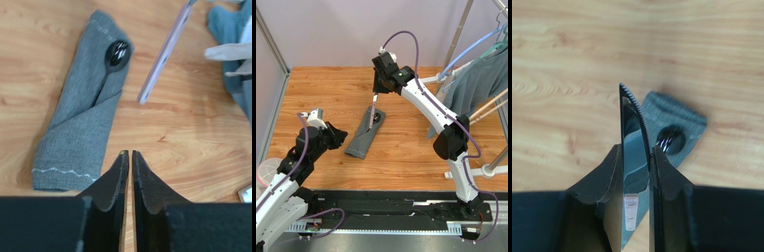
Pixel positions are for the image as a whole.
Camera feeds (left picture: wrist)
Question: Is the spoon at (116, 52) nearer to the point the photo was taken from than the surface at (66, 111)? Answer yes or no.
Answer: no

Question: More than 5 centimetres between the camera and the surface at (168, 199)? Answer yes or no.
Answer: yes

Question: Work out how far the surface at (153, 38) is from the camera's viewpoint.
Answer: 45.8 centimetres

